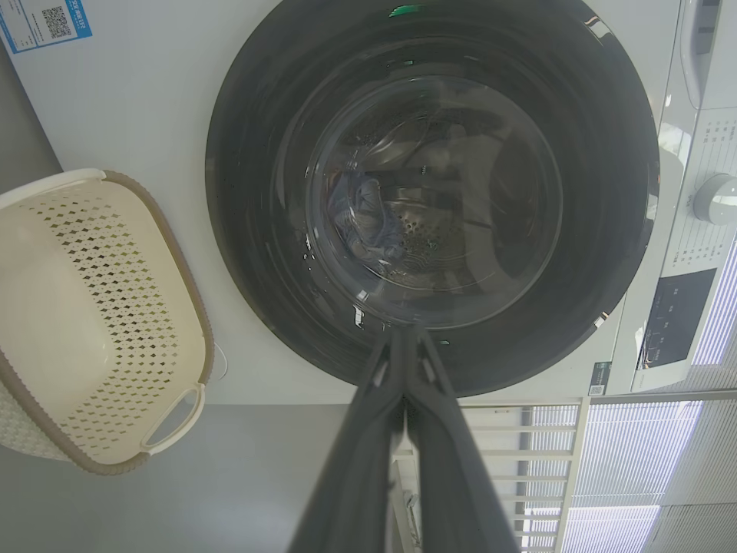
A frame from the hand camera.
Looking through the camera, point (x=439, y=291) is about 49.3 centimetres away.
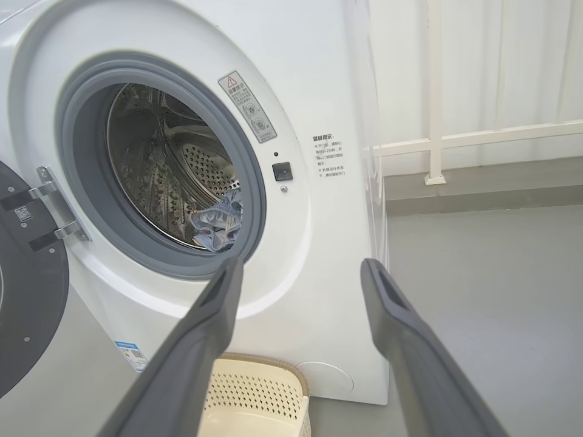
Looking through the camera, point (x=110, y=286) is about 54.7 centimetres away.
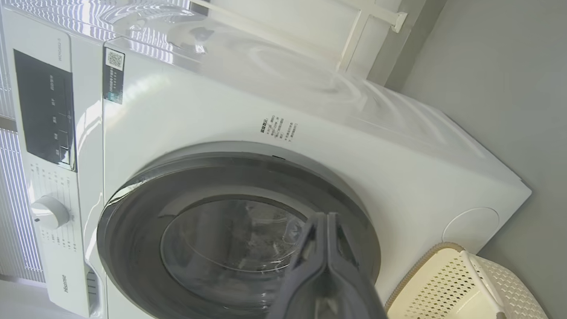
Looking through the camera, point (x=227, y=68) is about 46.8 centimetres away.
